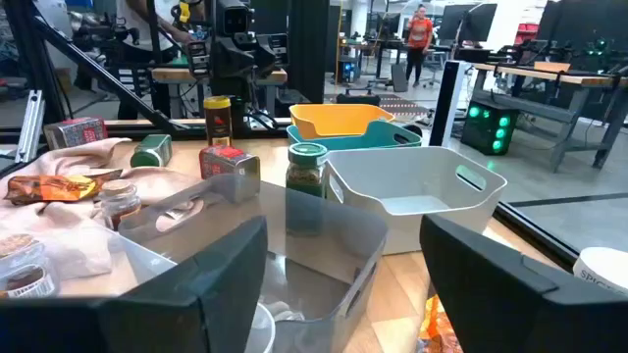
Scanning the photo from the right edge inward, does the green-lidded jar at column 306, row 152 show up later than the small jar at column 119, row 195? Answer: No
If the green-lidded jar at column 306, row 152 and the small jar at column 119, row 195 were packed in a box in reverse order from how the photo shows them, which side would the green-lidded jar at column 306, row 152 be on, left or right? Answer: Left
